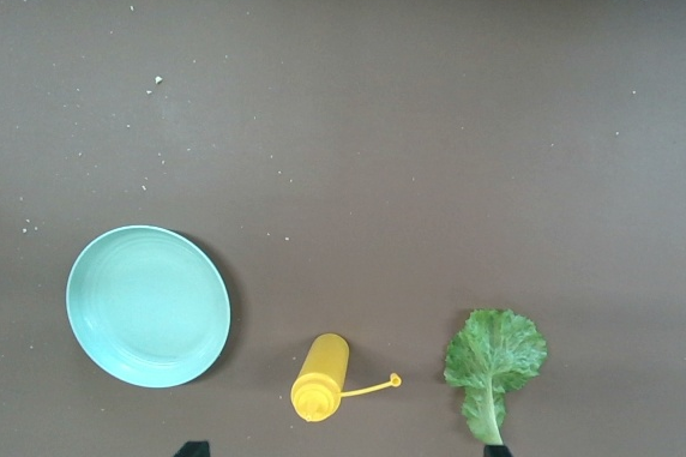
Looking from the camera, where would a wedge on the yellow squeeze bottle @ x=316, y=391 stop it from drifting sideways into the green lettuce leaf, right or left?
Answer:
right
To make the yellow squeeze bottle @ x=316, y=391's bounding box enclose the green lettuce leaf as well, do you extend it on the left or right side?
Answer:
right
